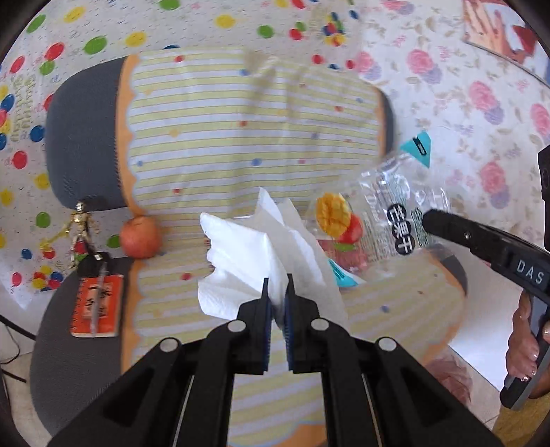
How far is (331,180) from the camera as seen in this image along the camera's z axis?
47.1 cm

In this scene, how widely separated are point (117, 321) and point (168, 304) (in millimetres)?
80

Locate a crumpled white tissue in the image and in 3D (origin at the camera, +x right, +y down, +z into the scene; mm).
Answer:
(256, 255), at (-11, 18, 122)

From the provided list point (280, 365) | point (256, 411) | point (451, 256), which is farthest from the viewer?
point (451, 256)

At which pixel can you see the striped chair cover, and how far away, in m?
[241,135], 0.330 m

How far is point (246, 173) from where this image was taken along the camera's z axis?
367 millimetres

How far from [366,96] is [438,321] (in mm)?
514

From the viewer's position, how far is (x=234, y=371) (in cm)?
6.0

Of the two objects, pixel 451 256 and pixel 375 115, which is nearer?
pixel 451 256

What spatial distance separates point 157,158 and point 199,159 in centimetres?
7.0

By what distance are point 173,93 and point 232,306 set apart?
32.4 cm

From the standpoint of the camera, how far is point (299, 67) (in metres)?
0.354

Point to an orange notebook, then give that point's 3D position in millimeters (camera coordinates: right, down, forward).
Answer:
(111,312), at (-218, 116, 208)

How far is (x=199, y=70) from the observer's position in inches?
10.77

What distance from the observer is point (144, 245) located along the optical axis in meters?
0.305

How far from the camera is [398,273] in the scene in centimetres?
35.0

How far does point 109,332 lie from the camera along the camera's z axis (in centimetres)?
18.5

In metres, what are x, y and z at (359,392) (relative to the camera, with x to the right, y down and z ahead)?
(0.023, 0.045, 0.041)

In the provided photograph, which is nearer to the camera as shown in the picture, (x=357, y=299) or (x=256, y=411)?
(x=256, y=411)

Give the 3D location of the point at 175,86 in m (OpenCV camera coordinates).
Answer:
(-0.159, -0.221, 0.269)

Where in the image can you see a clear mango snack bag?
(378, 213)
